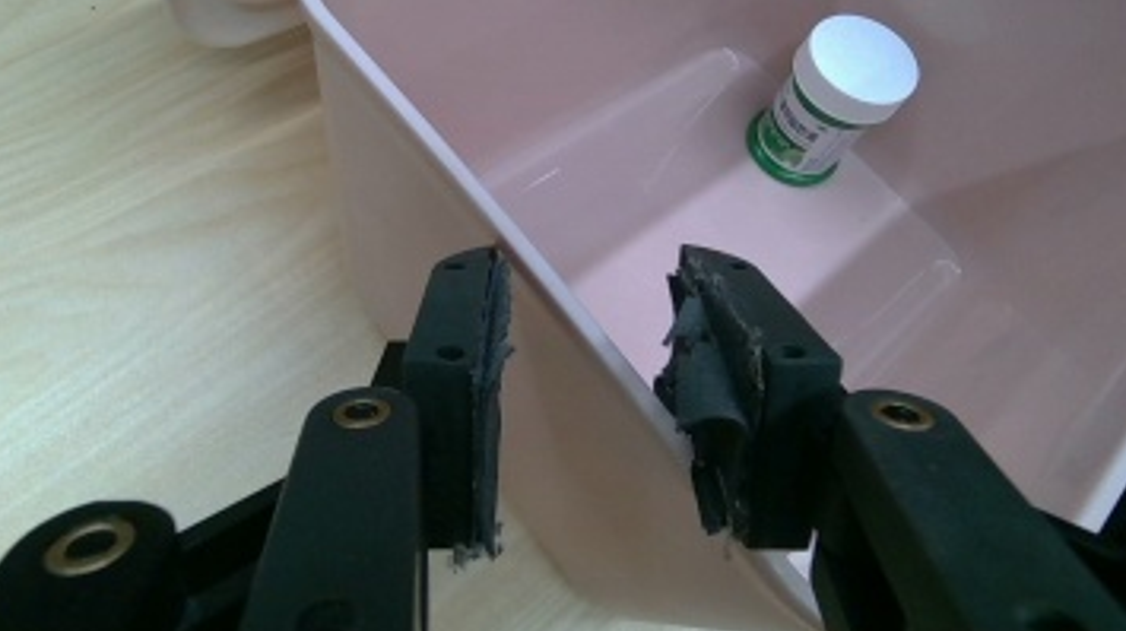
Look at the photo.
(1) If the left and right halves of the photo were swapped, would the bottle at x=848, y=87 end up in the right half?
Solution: no
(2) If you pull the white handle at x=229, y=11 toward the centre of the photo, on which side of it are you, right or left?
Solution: right
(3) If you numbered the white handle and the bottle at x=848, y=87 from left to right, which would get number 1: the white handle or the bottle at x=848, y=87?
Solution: the white handle
